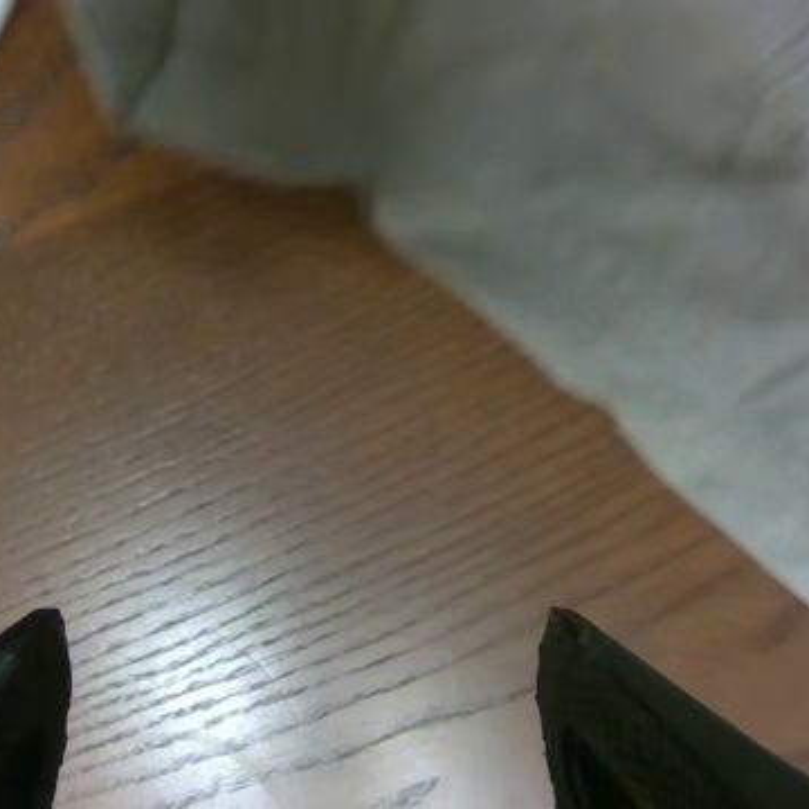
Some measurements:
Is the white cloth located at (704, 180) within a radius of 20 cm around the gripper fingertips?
Yes.
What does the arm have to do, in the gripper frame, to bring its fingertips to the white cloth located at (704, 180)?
10.1 cm to the right, 4.6 cm up and 11.7 cm forward.
